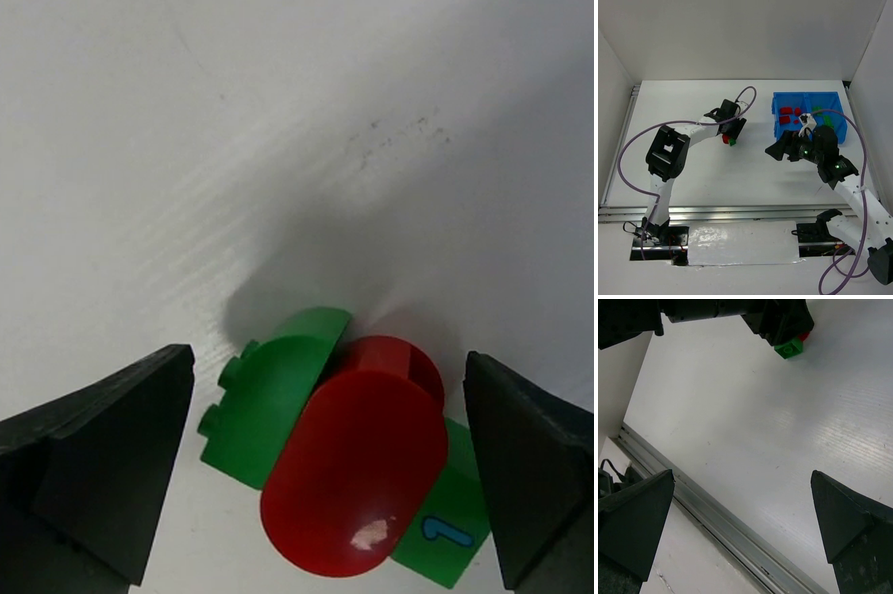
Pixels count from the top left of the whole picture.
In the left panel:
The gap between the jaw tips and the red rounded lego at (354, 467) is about 3.2cm.
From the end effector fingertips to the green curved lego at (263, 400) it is 2.1cm.
